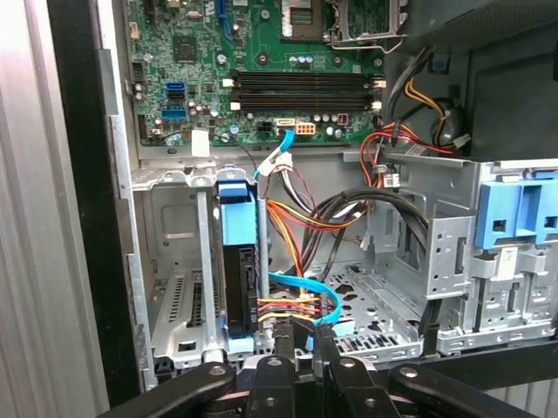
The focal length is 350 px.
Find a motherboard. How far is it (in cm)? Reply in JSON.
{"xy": [241, 70], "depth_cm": 32.8}
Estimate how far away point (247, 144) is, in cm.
35.5
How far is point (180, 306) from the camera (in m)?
0.293
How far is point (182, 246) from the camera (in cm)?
36.9
